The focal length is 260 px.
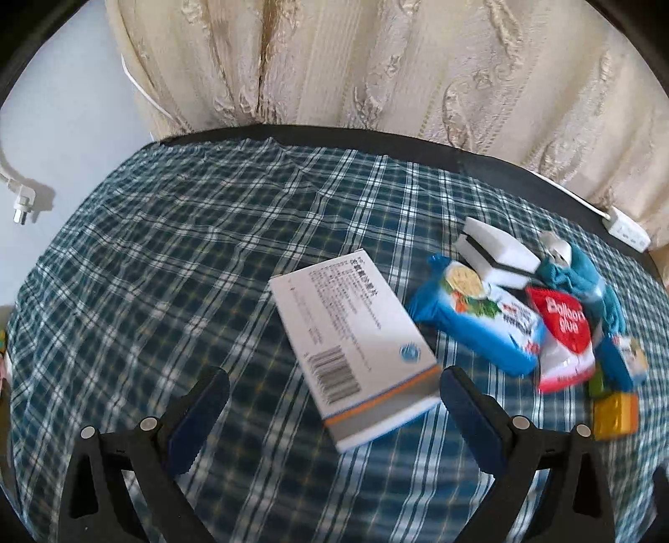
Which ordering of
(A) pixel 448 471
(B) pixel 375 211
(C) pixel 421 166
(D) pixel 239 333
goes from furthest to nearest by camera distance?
(C) pixel 421 166 > (B) pixel 375 211 > (D) pixel 239 333 > (A) pixel 448 471

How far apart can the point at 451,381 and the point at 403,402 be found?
0.026 metres

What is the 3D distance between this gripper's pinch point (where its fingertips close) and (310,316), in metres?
0.027

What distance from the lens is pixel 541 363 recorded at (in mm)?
127

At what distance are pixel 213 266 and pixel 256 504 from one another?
0.527ft

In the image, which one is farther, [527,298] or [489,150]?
[489,150]

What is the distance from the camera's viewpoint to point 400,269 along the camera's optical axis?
17.8 cm

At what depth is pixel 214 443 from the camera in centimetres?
10.8

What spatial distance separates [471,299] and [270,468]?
0.476 feet

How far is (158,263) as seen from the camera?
0.582 ft

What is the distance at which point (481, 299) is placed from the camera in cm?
13.9

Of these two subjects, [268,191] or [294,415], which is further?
[268,191]

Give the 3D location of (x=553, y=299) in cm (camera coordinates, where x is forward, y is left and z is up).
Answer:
(13.8, -15.7, -0.4)

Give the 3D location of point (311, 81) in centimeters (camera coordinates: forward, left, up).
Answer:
(25.9, 3.4, 28.7)

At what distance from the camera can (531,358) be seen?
0.387 ft

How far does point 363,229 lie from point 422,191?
0.293 feet

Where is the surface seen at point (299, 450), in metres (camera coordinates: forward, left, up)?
(0.110, 0.018, -0.078)

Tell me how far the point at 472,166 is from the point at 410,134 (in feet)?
0.329

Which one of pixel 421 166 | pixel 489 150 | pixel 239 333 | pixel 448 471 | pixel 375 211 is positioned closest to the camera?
pixel 448 471

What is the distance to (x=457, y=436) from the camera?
114 mm

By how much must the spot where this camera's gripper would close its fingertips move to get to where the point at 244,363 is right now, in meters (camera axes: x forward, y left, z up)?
(0.005, 0.052, -0.005)

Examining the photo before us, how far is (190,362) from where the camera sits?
0.436ft

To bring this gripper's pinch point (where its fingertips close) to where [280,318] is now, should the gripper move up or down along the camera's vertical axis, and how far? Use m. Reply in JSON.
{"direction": "up", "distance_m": 0.020}

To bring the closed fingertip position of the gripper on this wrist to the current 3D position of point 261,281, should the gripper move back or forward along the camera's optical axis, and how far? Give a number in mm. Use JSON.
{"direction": "forward", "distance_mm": 39}

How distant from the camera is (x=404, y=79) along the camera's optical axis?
0.771 feet

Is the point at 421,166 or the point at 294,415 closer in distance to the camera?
the point at 294,415

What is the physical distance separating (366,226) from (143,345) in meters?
0.190
